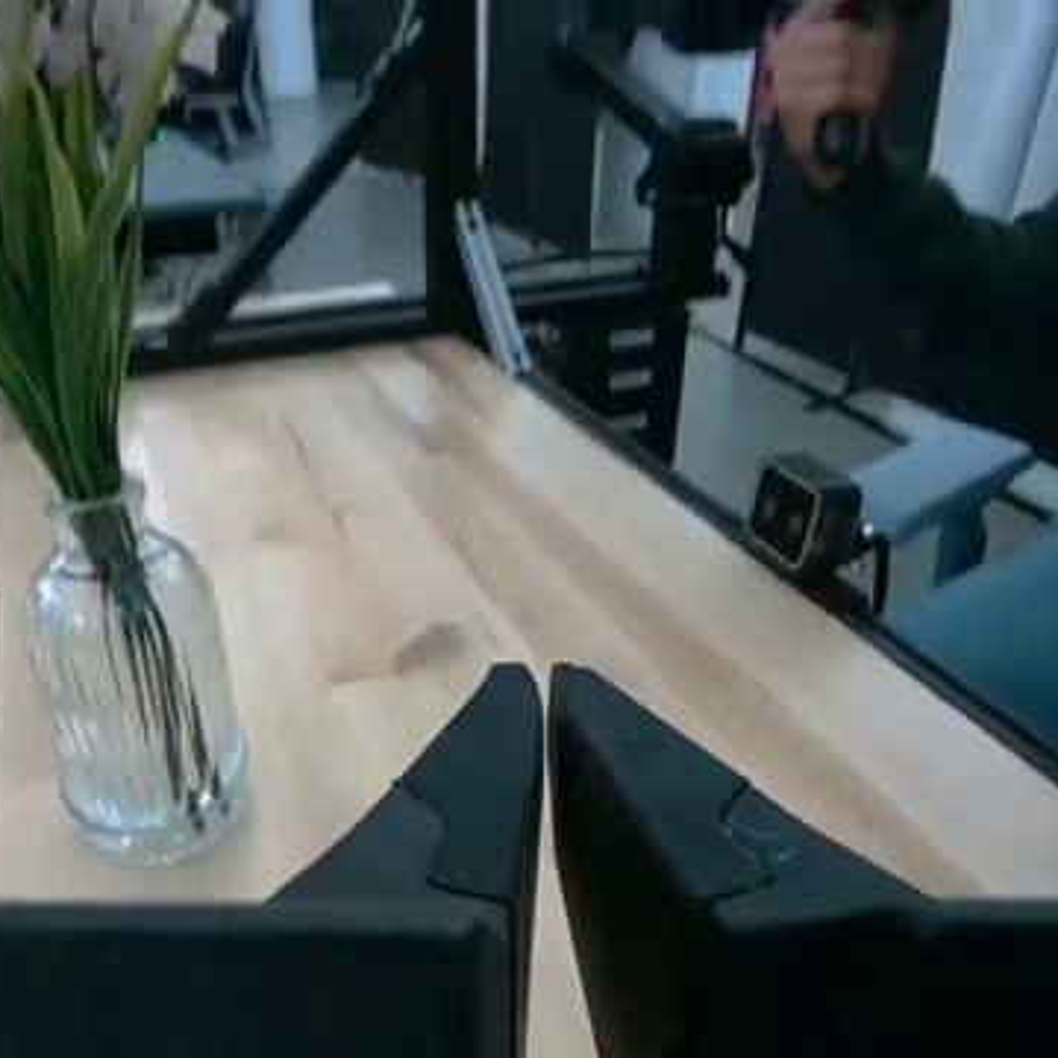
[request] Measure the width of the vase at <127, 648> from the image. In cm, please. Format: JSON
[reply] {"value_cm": 5.7}
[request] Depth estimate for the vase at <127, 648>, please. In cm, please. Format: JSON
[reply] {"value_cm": 28.8}
